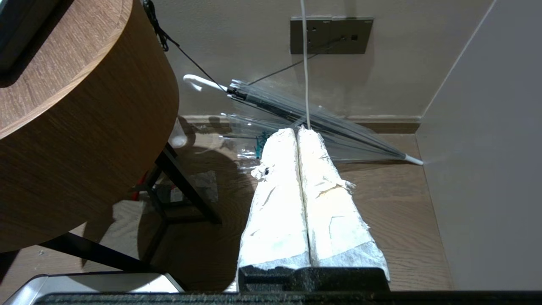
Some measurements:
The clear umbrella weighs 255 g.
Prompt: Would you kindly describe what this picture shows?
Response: A gripper with white-wrapped fingers points towards a clear umbrella with a white handle lying near a wall, with a round wooden table on the left and a dark socket plate on the wall above.

Prompt: Please determine whether the wood floor at (x=394, y=212) is closer to the camera than the dark socket plate at (x=331, y=35). True or false?
Response: False

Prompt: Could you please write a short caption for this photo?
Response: A gripper with white-wrapped fingers reaches towards a clear umbrella in the corner of a room.

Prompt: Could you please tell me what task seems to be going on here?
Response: The gripper seems to be reaching towards a clear umbrella by the wall, perhaps to pick it up.

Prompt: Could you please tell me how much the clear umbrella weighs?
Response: The clear umbrella weighs 255 g.

